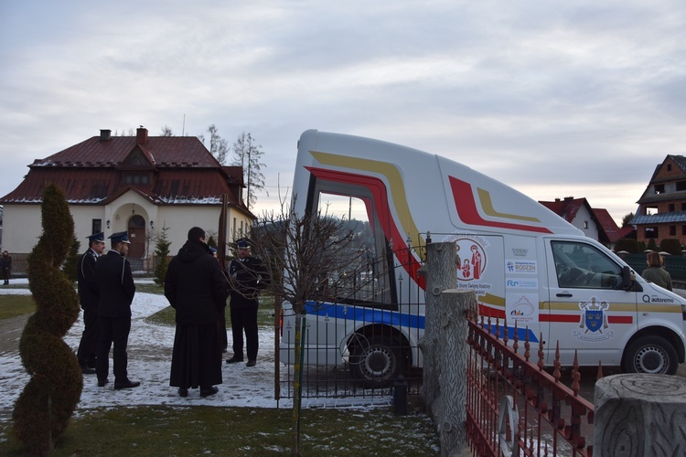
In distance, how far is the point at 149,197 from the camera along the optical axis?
42969 millimetres

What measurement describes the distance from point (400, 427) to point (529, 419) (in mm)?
2940

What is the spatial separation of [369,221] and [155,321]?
9.33 m

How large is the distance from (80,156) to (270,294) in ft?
150

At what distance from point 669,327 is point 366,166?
4.56 m

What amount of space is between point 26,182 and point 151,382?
43.8 meters

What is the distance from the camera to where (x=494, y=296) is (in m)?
7.54

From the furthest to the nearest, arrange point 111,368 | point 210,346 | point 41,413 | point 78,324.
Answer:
point 78,324 → point 111,368 → point 210,346 → point 41,413

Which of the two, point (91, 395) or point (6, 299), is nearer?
point (91, 395)

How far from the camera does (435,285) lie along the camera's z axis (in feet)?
20.2

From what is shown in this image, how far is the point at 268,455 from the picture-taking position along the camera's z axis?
501 cm

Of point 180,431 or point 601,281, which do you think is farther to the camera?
point 601,281

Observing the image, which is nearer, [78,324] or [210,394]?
[210,394]

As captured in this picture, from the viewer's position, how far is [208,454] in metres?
5.04

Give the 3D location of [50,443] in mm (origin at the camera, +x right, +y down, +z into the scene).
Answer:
(-2398, 1767, 4863)

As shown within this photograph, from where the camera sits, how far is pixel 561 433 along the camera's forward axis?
228cm

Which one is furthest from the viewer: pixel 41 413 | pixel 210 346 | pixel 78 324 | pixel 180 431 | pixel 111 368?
pixel 78 324

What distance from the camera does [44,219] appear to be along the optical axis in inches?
198

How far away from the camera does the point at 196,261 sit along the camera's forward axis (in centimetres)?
709

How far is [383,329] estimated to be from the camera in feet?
24.2

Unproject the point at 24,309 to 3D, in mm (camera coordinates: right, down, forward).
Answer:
(-9143, 2322, 17000)

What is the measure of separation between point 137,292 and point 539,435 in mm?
21192

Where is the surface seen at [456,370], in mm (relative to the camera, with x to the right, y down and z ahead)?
(834, 1041, 4340)
